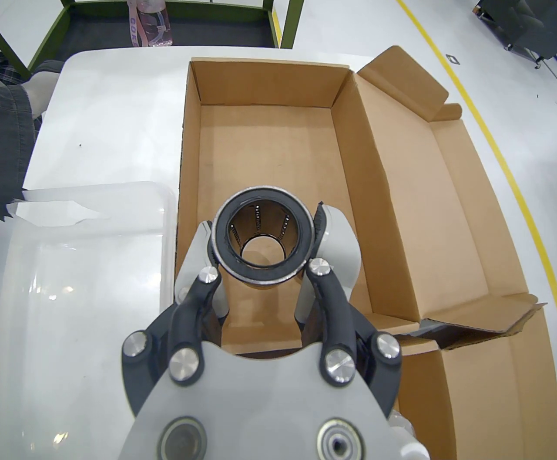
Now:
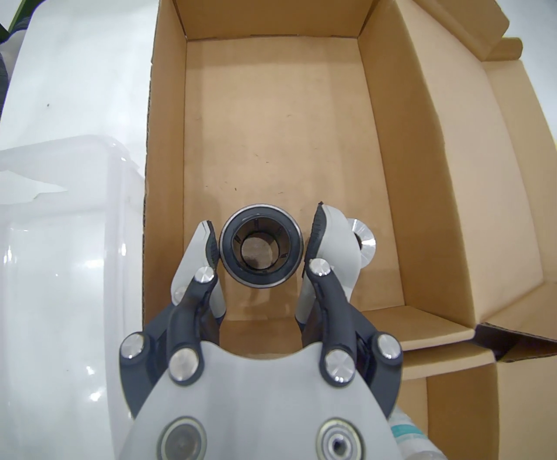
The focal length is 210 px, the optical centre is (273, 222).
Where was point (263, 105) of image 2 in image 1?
[260, 156]
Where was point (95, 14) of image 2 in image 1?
[122, 74]
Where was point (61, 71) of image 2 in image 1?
[93, 119]
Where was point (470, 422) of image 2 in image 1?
[429, 406]
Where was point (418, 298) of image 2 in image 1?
[381, 305]
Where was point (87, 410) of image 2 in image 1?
[99, 414]
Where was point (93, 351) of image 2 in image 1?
[110, 357]
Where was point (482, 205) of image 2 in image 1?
[421, 232]
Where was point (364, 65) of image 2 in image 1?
[336, 128]
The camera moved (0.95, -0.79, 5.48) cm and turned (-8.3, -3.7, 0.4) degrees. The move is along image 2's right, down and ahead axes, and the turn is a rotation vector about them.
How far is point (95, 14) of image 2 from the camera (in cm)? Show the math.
In image 1: (122, 74)
Lens distortion: too large to triangulate
Depth by eye ≈ 23.6 cm
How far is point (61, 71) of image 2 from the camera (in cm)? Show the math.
In image 1: (93, 119)
Lens distortion: too large to triangulate
Depth by eye ≈ 22.2 cm
